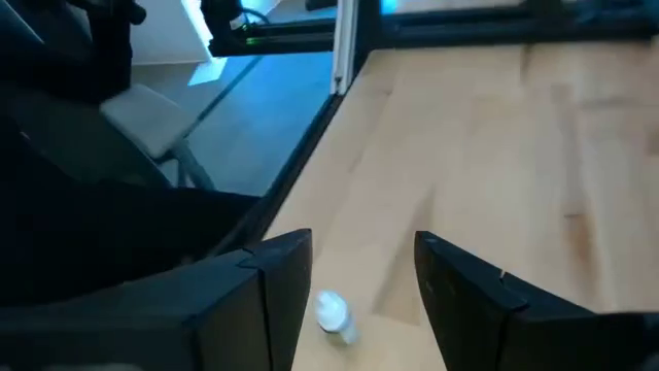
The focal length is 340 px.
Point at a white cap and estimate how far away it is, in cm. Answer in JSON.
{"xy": [333, 312], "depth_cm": 17.3}
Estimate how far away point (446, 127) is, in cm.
31.2
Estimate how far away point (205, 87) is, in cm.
244.3
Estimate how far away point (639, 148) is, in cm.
24.7
